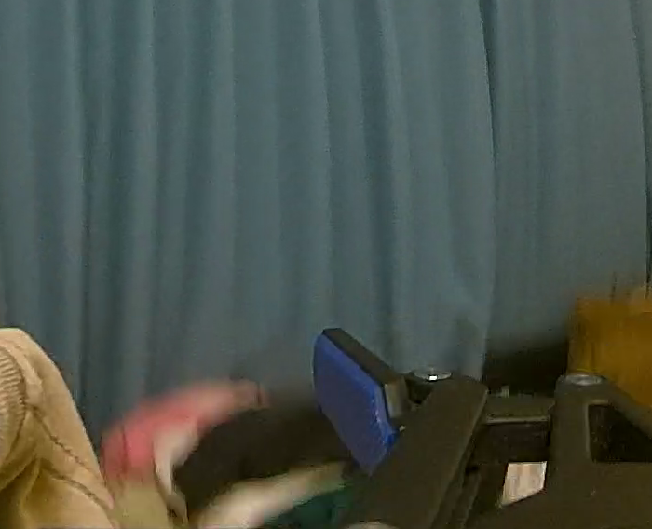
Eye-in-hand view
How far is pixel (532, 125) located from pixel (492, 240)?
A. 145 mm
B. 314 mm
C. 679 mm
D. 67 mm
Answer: B.
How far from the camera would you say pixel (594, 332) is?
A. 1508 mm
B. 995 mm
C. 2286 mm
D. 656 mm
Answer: A.
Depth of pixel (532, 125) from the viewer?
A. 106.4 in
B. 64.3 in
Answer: B.
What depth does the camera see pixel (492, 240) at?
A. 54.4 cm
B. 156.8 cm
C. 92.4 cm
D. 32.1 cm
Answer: B.
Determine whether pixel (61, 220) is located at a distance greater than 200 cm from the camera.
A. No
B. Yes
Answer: A.
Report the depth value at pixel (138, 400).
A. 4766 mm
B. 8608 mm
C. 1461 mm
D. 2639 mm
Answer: C.
